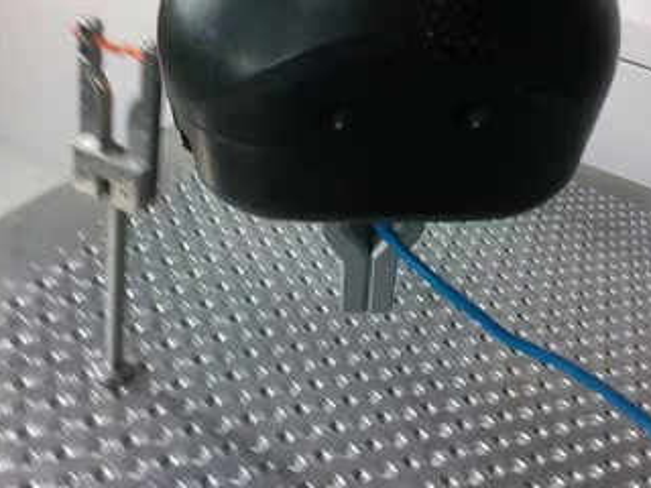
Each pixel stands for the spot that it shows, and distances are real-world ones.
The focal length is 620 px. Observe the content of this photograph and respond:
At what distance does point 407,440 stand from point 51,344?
0.19 m

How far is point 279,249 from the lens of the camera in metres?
0.43

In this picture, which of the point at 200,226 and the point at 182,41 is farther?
the point at 200,226

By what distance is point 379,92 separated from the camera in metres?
0.08

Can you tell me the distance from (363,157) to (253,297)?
0.30 metres

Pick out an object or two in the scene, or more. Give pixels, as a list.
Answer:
- blue cable [531, 352]
- orange band [121, 49]

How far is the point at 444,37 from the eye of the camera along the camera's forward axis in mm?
75

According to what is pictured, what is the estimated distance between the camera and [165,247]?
402 millimetres

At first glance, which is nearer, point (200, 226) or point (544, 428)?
point (544, 428)

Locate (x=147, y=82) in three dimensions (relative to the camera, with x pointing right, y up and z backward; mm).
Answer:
(-63, 57, -219)

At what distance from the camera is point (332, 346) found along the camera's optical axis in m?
0.36

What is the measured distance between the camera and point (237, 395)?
31.8 cm

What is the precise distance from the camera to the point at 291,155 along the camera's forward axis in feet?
0.28

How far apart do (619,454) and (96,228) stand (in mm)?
341

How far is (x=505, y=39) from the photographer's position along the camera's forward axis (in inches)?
2.98

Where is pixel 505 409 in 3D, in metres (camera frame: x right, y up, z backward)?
(0.102, -0.095, -0.353)

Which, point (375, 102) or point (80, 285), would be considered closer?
point (375, 102)

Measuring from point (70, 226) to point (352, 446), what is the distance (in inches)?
8.98
